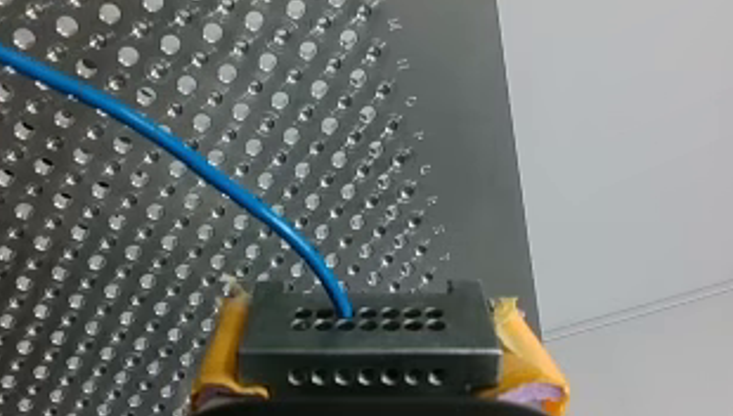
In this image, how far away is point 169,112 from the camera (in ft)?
1.13

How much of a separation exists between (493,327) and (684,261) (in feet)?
3.40

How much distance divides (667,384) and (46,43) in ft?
3.11

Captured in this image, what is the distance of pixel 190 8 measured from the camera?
1.059 ft

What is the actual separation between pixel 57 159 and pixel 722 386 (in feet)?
3.10

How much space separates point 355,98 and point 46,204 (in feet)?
0.54

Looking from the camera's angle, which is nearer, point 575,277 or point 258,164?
point 258,164

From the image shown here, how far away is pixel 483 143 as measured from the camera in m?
0.38

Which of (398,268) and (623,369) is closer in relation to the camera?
(398,268)

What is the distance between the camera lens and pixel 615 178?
95.7 centimetres

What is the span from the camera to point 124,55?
0.33 m

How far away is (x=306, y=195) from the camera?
0.38 meters

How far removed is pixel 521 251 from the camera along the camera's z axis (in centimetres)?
41.7

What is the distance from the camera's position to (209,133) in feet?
1.16

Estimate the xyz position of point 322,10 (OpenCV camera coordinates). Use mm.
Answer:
(-20, -91, 331)

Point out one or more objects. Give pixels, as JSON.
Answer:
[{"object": "blue cable", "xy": [150, 131]}]

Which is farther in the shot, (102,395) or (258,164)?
(102,395)

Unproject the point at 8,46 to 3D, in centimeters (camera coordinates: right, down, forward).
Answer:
(-16.1, -7.3, 32.0)
